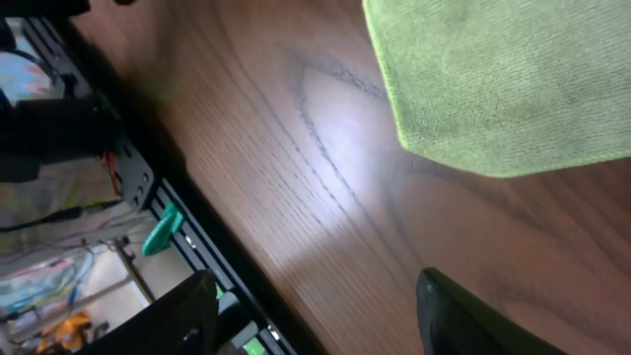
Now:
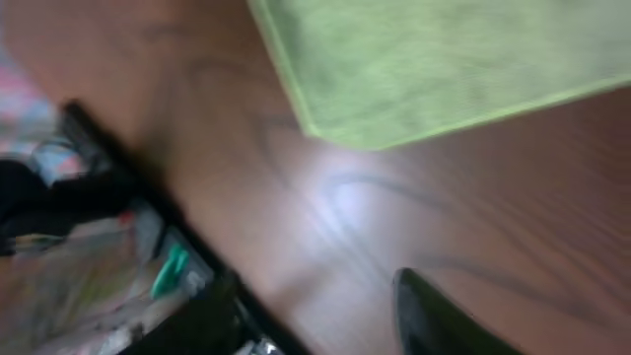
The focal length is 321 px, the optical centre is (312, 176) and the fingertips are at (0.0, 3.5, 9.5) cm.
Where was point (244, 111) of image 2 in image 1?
[278, 45]
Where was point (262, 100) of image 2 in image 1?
[307, 32]
